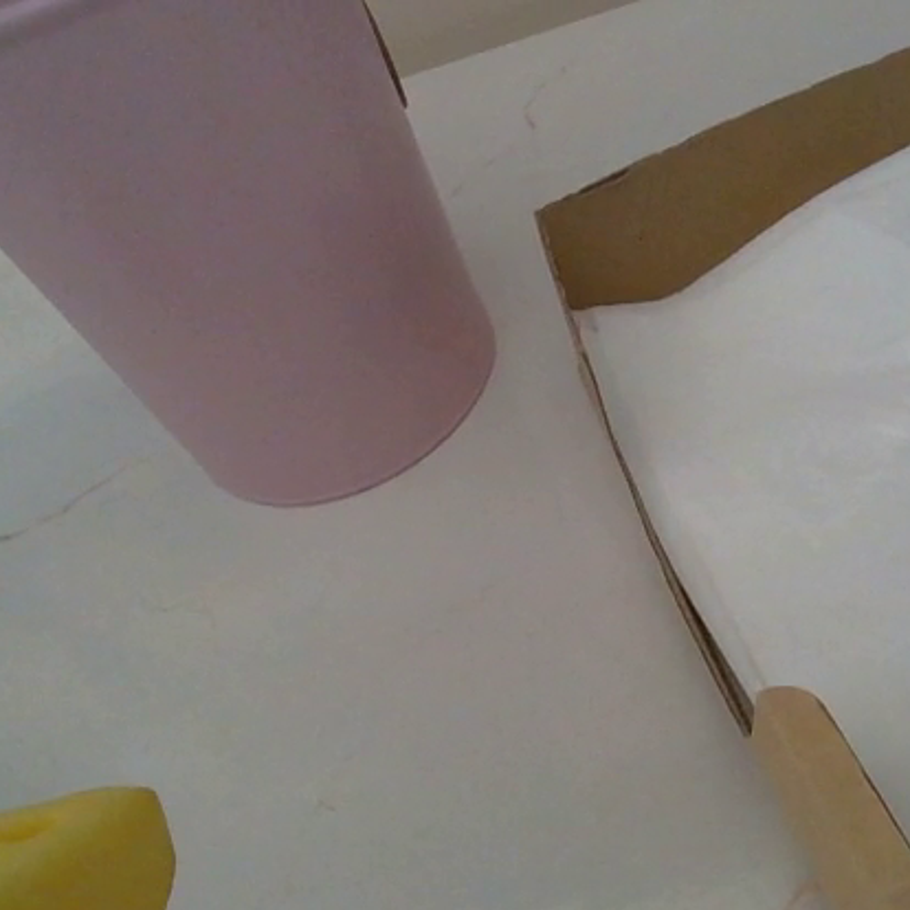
| sideways move to the wooden stick at [875, 882] | right: 3.8 cm |
| claw tip to the cardboard tray at [766, 179] distance | 20.1 cm |
| forward distance from fingertips along the approach axis to the wooden stick at [875, 882] | 1.5 cm |
| gripper line to the wooden stick at [875, 882], vertical (wrist cam) | down: 2.4 cm |
